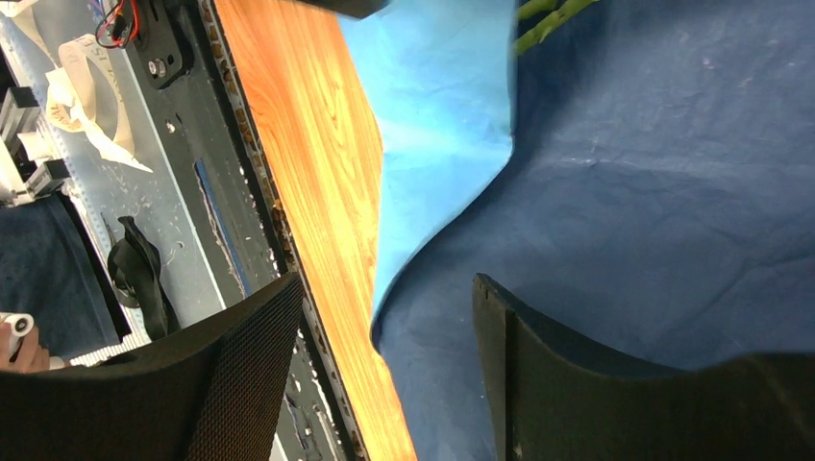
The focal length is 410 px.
- left/right distance from the fingertips to the stem at pixel (x=544, y=31)
- 54 mm right
- After going 40 mm forward, am I still short of the stem at pixel (x=544, y=31)?
- yes
